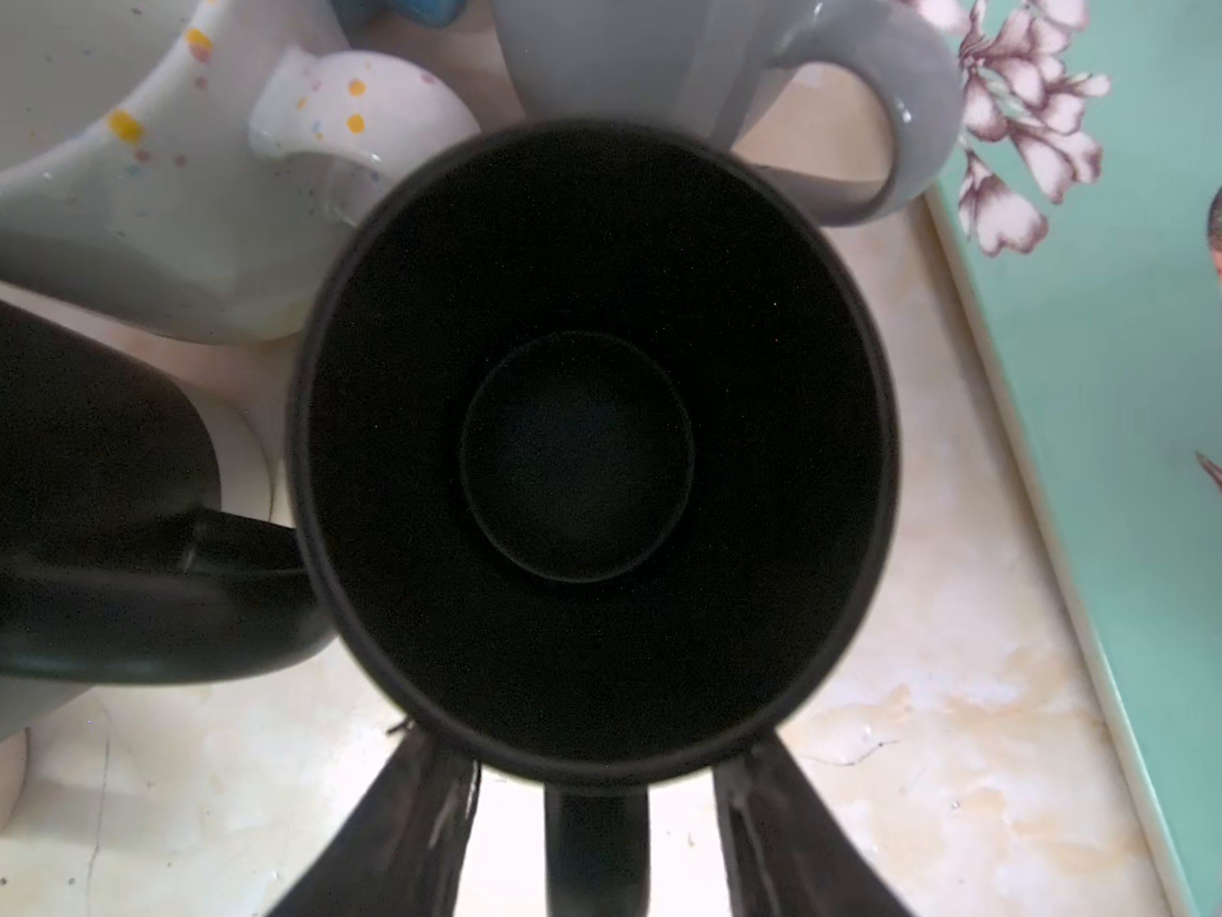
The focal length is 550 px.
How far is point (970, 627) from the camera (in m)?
0.16
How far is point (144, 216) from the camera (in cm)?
8.6
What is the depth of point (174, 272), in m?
0.10
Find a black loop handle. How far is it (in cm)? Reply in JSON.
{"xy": [597, 855], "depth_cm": 7.9}
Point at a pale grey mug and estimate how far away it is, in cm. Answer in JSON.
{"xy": [639, 31], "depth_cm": 9.0}
